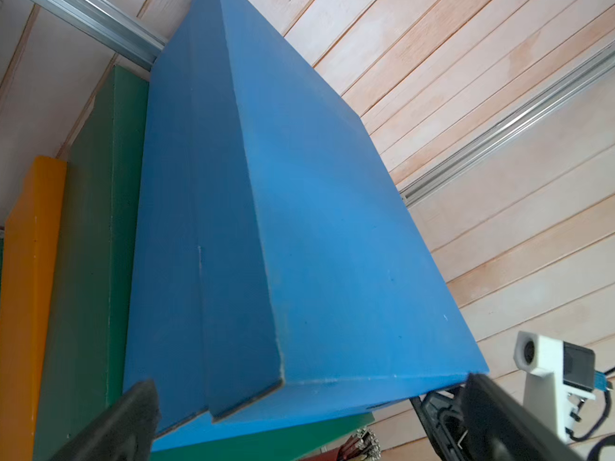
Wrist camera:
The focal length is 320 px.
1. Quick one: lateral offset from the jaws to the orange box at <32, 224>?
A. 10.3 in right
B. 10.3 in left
B.
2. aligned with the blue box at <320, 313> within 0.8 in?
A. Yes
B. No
A.
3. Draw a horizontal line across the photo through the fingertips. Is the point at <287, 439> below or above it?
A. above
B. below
B.
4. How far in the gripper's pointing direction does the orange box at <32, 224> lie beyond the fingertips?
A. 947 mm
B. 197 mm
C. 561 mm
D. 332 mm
B.
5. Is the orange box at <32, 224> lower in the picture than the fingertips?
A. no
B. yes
A.
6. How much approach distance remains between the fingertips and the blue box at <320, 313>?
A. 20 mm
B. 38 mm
B.
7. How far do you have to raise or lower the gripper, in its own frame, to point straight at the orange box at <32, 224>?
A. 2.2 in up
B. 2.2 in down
B.
